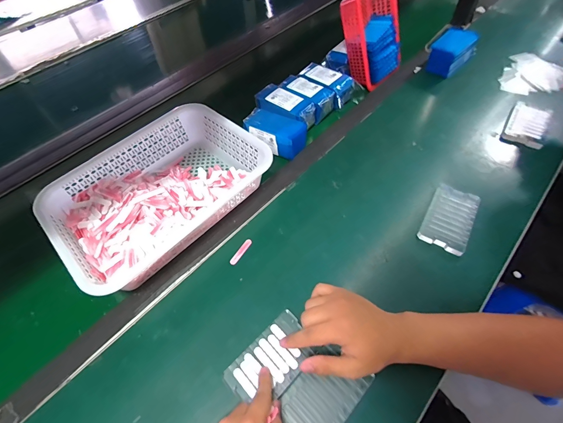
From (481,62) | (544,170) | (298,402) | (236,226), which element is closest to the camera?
(298,402)

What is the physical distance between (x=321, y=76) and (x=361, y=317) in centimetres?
53.7

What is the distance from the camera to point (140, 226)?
1.540 feet

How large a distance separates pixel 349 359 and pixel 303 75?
0.588 meters

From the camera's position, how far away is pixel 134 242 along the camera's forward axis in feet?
1.494

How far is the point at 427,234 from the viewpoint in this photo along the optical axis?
494 mm

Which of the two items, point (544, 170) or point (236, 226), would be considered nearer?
point (236, 226)

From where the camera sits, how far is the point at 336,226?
0.515 meters

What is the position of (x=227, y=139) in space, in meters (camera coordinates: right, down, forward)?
(-0.112, -0.147, 0.588)

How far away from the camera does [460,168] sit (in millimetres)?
569

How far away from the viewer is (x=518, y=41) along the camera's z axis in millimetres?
897

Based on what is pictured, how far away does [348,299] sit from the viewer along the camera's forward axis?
0.386 m

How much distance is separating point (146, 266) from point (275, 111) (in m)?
0.395

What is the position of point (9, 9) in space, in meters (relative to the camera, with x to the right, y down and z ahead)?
(-1.296, -0.959, 1.286)

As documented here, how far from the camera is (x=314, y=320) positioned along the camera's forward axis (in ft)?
1.212

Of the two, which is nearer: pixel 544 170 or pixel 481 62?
pixel 544 170

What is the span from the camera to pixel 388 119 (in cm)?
68.5

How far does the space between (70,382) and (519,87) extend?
1.051 meters

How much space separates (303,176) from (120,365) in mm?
425

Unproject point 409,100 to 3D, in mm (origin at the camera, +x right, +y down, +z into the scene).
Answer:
(312, -275, 736)

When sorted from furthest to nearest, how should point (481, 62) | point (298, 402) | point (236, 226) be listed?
point (481, 62)
point (236, 226)
point (298, 402)

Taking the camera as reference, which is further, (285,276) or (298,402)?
(285,276)

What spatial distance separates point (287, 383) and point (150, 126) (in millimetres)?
522
